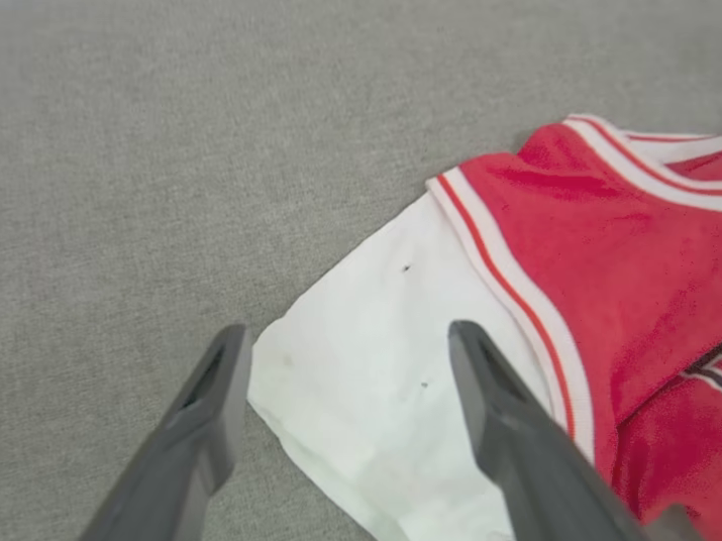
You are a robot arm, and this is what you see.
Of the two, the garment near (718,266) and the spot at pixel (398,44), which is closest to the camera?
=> the garment near (718,266)
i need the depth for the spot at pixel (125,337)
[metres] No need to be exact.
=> ~0.20 metres
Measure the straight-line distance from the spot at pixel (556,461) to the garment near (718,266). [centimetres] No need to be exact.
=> ~18 centimetres
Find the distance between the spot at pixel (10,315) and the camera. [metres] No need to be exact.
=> ~0.20 metres
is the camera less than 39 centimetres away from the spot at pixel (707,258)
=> yes
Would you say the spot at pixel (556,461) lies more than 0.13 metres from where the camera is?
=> no
